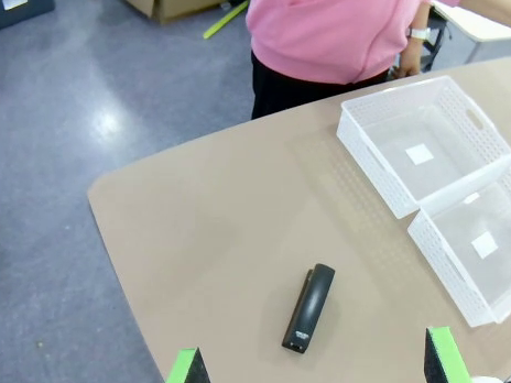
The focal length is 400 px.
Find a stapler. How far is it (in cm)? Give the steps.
Location: (307, 307)
Opposite edges: (292, 351), (324, 264)
Span in the image = √((324 - 292)² + (351 - 264)²) = 93 px
Physical span ≈ 12.1 cm
Depth = focal length × physical span / span in the image = 400 × 12.1 / 93 = 52.0 cm
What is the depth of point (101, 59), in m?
1.894
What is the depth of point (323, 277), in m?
0.523
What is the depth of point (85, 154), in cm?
162.0
